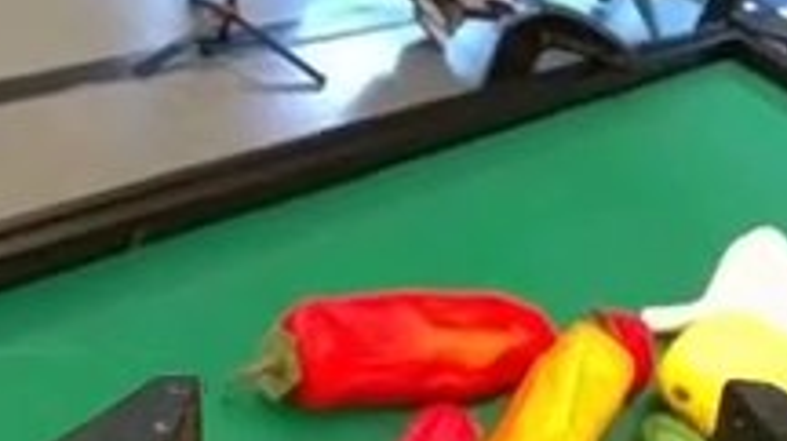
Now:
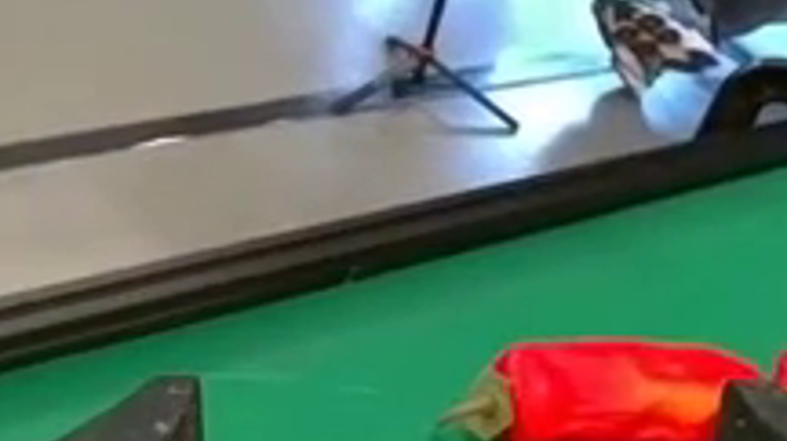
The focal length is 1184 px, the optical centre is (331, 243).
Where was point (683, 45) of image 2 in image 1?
out of view
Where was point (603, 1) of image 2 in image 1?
out of view
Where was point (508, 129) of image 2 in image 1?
[315, 84]
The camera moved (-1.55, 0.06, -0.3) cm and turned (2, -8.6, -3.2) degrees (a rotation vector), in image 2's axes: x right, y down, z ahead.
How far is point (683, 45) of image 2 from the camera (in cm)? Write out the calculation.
Match in image 1: out of view, so can't triangulate
Depth by eye ≈ 243.1 cm
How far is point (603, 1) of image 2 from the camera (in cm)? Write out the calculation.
Match in image 1: out of view, so can't triangulate
Depth by eye ≈ 252.7 cm
